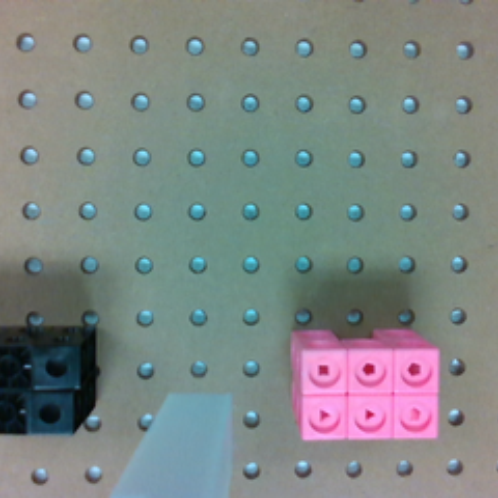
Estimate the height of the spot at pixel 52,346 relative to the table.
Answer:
roughly 3.6 centimetres
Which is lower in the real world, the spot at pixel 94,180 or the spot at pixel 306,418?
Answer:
the spot at pixel 94,180
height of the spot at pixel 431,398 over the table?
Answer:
roughly 3.9 centimetres
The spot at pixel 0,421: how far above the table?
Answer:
roughly 3.6 centimetres
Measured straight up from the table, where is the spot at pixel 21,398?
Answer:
roughly 3.6 centimetres
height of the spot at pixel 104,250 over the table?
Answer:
roughly 0.0 centimetres
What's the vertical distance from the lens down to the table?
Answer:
roughly 30.2 centimetres
